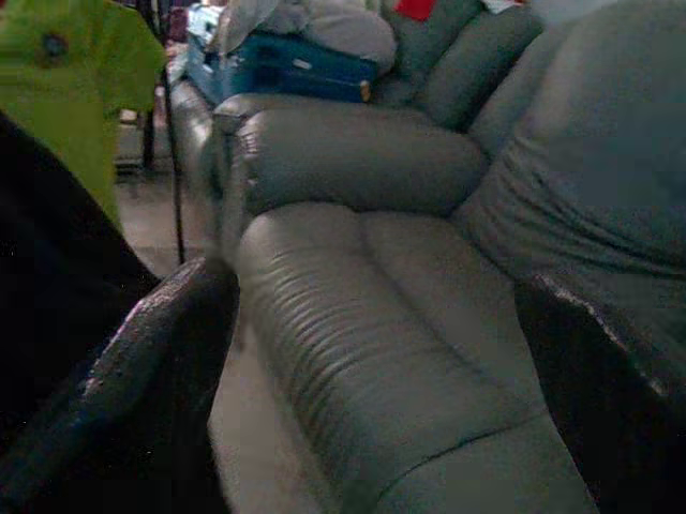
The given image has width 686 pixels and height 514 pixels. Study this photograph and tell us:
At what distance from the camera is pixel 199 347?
74mm

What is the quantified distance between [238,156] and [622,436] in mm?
822

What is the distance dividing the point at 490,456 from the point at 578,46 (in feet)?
2.722

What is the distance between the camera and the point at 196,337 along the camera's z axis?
7.3 cm

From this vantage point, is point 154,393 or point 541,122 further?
point 541,122

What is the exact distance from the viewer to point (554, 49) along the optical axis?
99.6 cm

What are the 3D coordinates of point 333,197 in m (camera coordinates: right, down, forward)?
(-0.017, -0.106, 0.855)

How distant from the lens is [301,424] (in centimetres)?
52.4

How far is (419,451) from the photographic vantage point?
0.447 m

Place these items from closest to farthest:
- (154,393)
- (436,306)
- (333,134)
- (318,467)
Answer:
(154,393), (318,467), (436,306), (333,134)

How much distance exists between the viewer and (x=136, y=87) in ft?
2.524

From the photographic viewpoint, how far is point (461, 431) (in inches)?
18.69

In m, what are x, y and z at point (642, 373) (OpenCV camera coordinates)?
(0.044, 0.018, 0.063)

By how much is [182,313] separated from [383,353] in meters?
0.489

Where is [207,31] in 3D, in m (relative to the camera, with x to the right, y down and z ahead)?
(-0.400, -0.650, 1.268)

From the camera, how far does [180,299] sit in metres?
0.074

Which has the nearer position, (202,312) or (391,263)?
(202,312)

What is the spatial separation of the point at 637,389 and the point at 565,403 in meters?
0.018

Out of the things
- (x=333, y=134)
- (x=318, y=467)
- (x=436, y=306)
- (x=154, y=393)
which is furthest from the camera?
(x=333, y=134)

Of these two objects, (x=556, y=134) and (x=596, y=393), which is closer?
(x=596, y=393)

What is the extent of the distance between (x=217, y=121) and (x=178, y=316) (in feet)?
3.306

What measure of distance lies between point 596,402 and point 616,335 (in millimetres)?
12

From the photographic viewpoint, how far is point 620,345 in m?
0.067
